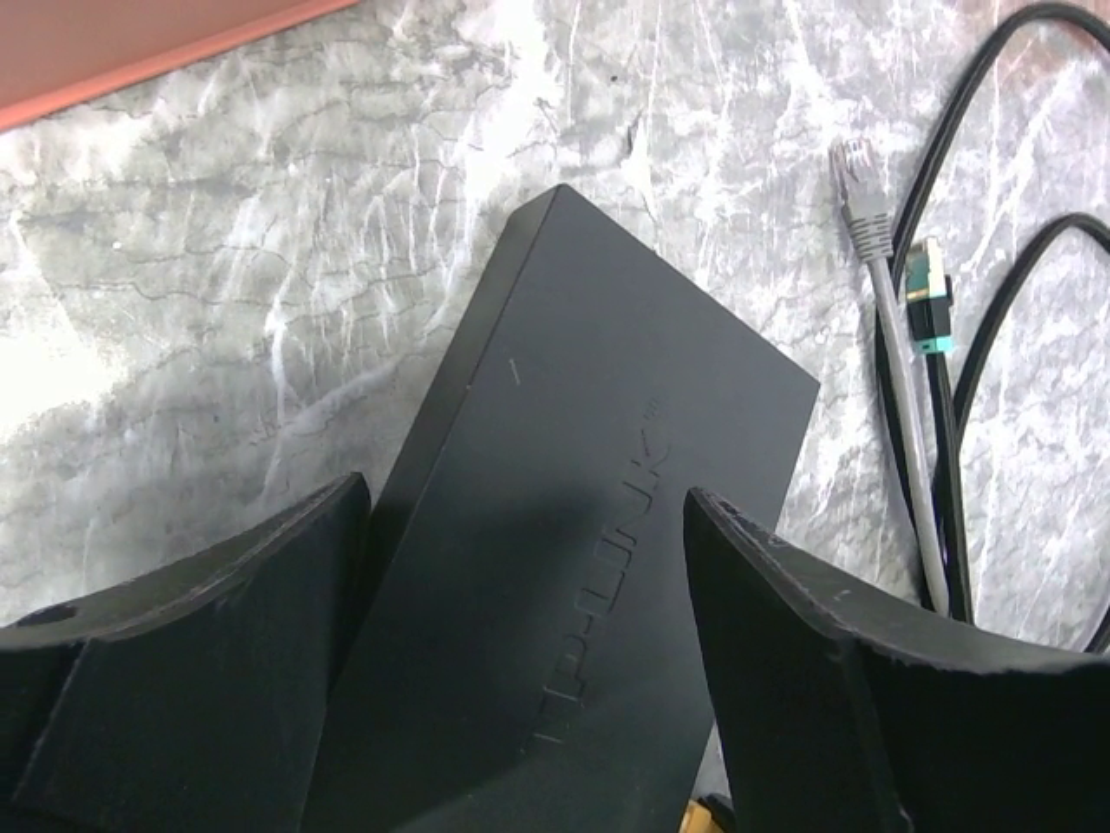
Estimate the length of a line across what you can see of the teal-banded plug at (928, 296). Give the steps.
Actual size ≈ 4.3 cm
Edges: (926, 238), (930, 353)
Apparent size = sqrt((930 - 926)^2 + (353 - 238)^2) = 115 px
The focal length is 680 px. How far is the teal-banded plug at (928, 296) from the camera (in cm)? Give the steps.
Distance = focal length * actual size / apparent size = 680 * 4.3 / 115 = 25.4 cm
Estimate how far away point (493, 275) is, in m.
0.159
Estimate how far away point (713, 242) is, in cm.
21.1
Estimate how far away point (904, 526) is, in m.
0.260
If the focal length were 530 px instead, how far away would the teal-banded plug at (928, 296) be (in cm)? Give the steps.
Distance = focal length * actual size / apparent size = 530 * 4.3 / 115 = 19.8 cm
